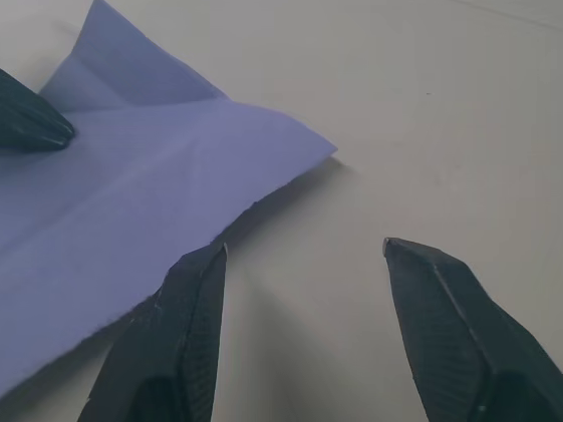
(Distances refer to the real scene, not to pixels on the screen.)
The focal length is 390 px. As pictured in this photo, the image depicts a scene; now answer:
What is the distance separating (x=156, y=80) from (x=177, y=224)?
0.085 meters

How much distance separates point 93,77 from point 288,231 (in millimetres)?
135

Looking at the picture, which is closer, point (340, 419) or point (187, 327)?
point (187, 327)

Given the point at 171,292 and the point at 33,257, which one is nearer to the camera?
the point at 171,292

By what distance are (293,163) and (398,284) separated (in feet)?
0.220

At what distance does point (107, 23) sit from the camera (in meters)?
0.197

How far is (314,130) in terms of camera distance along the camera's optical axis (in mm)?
160

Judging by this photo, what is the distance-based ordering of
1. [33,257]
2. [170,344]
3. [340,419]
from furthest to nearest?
[33,257] → [340,419] → [170,344]

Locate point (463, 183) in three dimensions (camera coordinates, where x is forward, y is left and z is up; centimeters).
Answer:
(13.8, -6.4, 0.9)

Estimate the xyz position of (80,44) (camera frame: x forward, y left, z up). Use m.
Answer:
(0.199, 0.104, 0.086)

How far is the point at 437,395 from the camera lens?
0.229 feet

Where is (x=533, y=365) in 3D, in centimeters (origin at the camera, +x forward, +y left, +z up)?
(5.8, -3.7, -2.3)

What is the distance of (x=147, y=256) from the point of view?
0.431 ft

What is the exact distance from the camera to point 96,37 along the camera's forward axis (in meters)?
0.196

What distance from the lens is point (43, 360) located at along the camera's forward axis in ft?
0.361

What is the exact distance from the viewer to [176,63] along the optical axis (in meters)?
0.186

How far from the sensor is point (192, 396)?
6.1 cm

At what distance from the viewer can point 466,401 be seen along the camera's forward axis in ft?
0.202

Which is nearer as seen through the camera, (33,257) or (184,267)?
(184,267)

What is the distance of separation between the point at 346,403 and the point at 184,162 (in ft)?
0.339

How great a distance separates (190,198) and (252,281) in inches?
1.63

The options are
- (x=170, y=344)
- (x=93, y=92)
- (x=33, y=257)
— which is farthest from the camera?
(x=93, y=92)
